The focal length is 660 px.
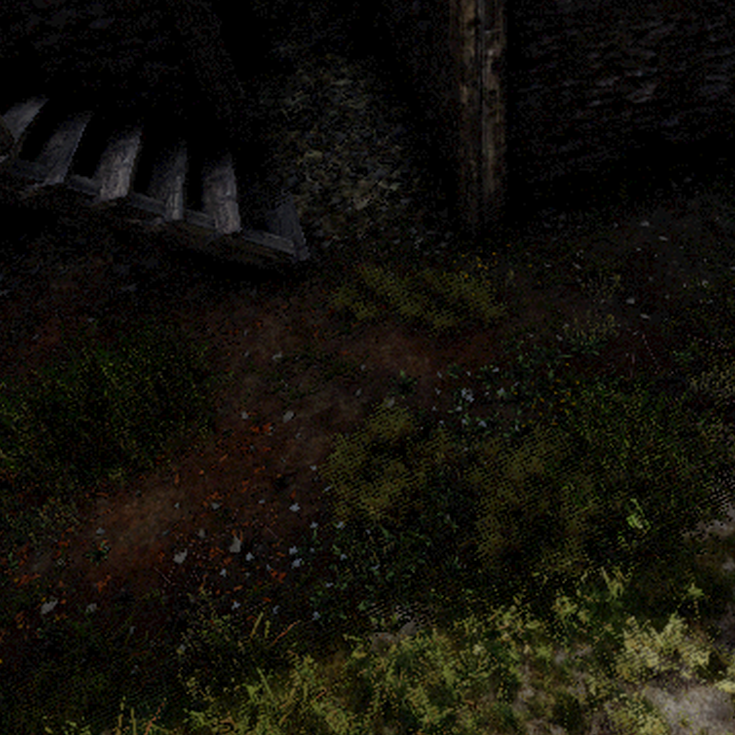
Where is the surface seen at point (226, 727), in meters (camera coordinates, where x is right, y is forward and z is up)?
(-0.76, 4.20, -1.99)

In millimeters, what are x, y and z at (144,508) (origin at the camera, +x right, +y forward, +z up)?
(-1687, 5560, -1029)

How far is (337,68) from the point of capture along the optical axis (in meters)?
9.91

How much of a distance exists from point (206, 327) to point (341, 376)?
1.70 m

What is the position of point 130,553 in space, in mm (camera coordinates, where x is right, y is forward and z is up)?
(-1687, 5287, -1292)

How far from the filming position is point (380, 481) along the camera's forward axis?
16.5 feet

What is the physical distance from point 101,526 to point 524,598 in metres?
3.24

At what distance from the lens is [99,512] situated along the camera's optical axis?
5.62 m

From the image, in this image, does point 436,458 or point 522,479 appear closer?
point 522,479

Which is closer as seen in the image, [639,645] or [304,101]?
[639,645]

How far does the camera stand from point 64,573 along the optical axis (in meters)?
5.28

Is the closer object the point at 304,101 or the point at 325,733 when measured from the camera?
the point at 325,733

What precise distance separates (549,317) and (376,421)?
6.71ft

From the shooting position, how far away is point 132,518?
5.51m

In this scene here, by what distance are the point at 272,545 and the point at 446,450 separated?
142cm

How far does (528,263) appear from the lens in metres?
6.73

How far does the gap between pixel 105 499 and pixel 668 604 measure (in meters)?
4.22

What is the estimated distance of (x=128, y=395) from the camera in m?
5.83

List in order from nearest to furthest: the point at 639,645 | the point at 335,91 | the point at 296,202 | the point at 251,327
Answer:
the point at 639,645
the point at 251,327
the point at 296,202
the point at 335,91

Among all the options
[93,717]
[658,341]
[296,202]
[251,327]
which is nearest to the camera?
[93,717]

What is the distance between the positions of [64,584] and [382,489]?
2.33 meters

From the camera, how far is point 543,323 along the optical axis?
6.11m

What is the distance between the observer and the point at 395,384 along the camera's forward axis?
5971mm
